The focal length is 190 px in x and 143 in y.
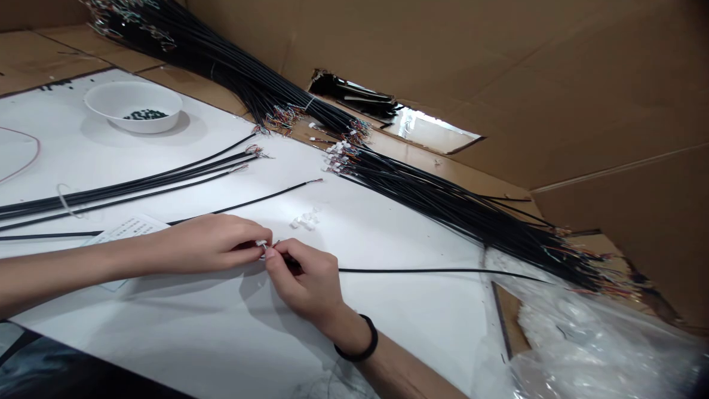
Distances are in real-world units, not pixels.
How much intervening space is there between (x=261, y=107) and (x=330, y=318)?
430 mm

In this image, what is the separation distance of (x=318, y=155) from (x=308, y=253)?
10.30 inches

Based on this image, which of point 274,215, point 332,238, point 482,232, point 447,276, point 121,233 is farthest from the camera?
point 482,232

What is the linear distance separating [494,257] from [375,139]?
36.8 cm

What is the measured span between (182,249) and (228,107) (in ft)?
1.224

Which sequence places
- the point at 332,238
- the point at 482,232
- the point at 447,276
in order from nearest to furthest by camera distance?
1. the point at 332,238
2. the point at 447,276
3. the point at 482,232

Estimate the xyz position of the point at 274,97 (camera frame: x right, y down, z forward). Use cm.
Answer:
(-14.6, -25.9, 32.8)

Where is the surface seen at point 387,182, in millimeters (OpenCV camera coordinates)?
(51, -42, 393)

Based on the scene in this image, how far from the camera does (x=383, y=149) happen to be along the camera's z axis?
1.614 feet

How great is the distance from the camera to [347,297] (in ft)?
0.847

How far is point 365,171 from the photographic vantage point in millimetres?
383

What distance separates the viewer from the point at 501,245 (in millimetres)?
441

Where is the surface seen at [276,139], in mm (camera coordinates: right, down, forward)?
(-143, -151, 328)

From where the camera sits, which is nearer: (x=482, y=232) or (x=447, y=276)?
(x=447, y=276)

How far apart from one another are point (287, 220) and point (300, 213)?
2.7cm

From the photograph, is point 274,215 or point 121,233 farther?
point 274,215

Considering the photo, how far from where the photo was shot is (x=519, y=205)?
58.2 centimetres

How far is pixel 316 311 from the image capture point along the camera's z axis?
172 millimetres

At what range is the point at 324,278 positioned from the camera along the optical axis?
171 millimetres

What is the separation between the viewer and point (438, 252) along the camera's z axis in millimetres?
380

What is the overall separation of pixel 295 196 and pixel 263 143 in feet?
0.490

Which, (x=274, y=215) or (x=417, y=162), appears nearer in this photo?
(x=274, y=215)

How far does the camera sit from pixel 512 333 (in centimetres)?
35.7
